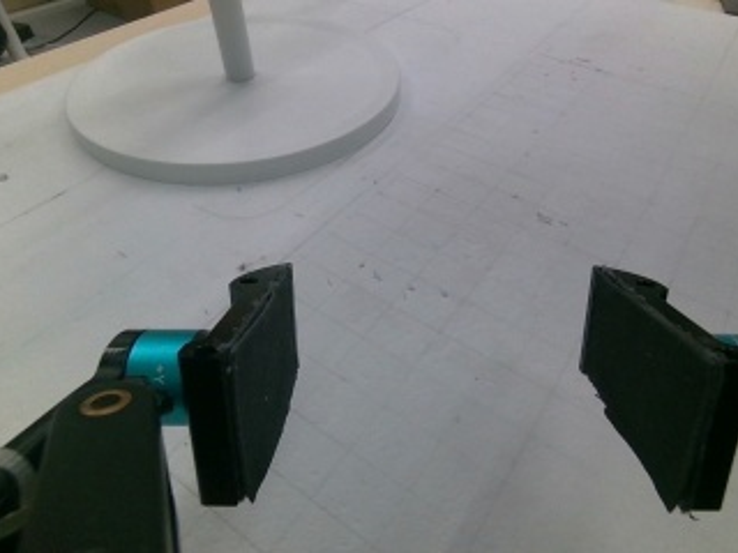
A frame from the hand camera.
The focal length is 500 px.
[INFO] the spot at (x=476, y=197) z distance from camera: 259 millimetres
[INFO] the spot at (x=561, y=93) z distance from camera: 337 millimetres
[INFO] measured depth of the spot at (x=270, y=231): 241 millimetres
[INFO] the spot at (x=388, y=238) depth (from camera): 237 millimetres
